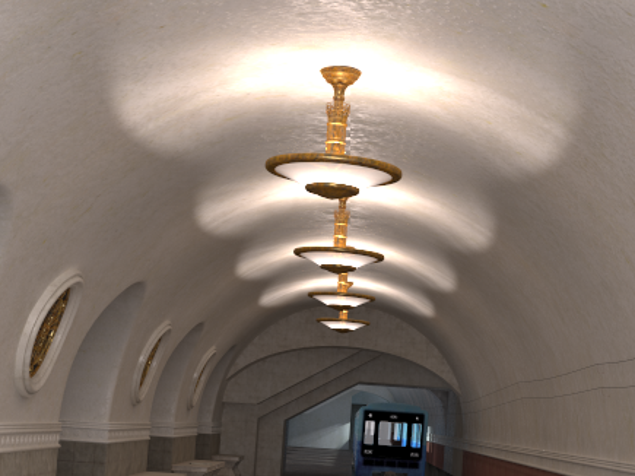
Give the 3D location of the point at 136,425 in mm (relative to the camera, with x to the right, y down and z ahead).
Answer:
(-2506, 2604, 17968)

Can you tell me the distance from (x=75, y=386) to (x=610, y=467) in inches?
271

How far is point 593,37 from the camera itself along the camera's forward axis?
720cm

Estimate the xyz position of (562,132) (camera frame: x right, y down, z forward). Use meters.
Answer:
(1.72, -0.74, 9.08)

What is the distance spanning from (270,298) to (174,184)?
12.1 m

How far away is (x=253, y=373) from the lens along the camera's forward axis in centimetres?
2943

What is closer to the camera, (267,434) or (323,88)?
(323,88)

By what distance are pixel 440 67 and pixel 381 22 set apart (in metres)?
0.85

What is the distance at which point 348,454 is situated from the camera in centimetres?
5570

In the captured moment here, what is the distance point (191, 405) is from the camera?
23400mm

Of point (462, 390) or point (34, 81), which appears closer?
point (34, 81)

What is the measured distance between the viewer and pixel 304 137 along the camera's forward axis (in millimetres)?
11903

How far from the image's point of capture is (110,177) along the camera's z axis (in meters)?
10.6

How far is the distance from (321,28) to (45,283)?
3916 mm

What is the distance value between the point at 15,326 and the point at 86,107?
279cm

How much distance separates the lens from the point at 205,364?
23225 millimetres

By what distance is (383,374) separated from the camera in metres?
30.9

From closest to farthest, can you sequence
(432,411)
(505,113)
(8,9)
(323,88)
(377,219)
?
(8,9), (505,113), (323,88), (377,219), (432,411)

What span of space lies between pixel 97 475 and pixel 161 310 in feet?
7.55

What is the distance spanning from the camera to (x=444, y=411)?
34.9 m

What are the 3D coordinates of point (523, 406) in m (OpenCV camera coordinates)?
(3.03, 2.48, 18.85)

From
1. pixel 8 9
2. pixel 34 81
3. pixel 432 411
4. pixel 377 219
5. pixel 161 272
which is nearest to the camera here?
pixel 8 9

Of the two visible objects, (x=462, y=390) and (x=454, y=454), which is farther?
(x=454, y=454)
